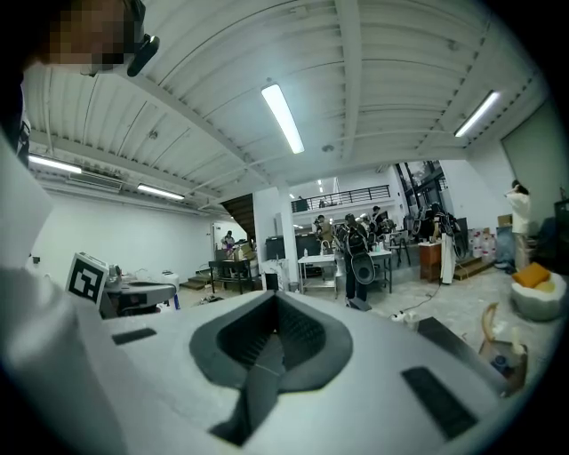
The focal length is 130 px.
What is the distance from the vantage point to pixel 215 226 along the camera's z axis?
5021mm

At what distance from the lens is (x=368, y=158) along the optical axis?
7.955 ft

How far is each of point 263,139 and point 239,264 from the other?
2.57 m

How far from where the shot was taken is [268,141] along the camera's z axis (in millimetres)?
2040

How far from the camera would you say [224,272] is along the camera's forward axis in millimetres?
3469

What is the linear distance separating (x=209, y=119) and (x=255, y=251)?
3.65m

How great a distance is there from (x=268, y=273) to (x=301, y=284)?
2.284ft

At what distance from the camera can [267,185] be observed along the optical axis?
326.0 centimetres

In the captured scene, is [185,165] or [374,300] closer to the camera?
[374,300]

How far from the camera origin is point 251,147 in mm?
2145

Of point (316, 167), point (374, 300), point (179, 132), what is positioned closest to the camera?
point (179, 132)

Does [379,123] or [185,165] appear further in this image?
[185,165]

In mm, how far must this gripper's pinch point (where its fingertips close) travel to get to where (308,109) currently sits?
2151

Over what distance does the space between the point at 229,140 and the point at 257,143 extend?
460 millimetres

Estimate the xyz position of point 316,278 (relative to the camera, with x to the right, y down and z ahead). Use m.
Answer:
(0.863, 1.162, 2.852)

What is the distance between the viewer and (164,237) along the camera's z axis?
3.38m

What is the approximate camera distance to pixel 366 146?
7.195ft

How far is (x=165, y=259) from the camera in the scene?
10.821 feet

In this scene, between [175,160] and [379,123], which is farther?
[175,160]

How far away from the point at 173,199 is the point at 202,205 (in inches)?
36.78

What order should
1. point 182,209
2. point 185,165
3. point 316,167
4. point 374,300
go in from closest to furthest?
point 374,300
point 185,165
point 316,167
point 182,209

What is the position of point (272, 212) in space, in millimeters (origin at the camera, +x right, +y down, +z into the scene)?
(-205, -475, 4394)

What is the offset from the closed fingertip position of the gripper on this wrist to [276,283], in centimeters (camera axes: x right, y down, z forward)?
(-2.7, 104.1, 240.0)

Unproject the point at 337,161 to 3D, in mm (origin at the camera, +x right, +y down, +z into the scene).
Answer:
(1314, -1477, 2684)

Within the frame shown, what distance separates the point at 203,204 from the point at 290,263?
3403 millimetres

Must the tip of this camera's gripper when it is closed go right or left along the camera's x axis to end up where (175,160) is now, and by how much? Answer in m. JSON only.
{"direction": "left", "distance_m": 1.935}

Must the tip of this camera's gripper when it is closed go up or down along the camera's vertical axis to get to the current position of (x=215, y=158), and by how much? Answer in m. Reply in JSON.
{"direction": "up", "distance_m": 1.358}
